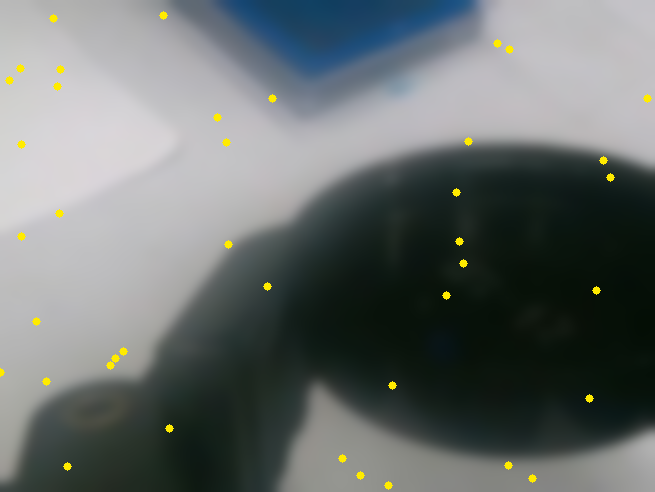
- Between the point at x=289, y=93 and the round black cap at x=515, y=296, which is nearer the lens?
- the round black cap at x=515, y=296
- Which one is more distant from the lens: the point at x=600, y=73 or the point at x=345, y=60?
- the point at x=600, y=73
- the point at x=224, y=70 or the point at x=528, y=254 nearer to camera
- the point at x=528, y=254
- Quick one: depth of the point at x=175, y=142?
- 20.9 centimeters
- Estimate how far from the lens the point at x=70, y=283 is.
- 17.6 centimeters
